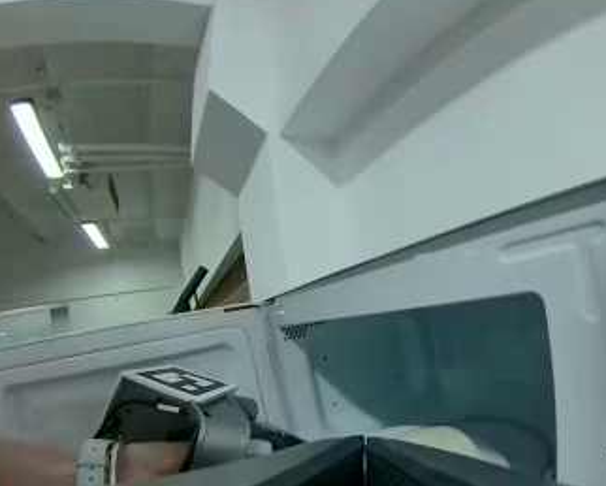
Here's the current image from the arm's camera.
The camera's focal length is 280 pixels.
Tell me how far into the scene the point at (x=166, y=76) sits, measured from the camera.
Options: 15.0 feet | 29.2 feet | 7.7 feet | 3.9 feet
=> 7.7 feet
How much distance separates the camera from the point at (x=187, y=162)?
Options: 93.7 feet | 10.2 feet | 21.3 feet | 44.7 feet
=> 10.2 feet
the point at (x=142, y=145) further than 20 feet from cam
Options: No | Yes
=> No
